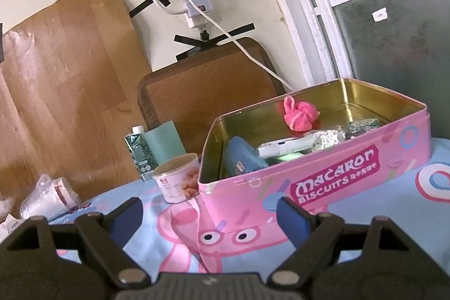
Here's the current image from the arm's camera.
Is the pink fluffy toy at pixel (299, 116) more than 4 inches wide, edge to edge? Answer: nope
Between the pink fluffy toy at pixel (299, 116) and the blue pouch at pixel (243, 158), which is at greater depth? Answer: the pink fluffy toy
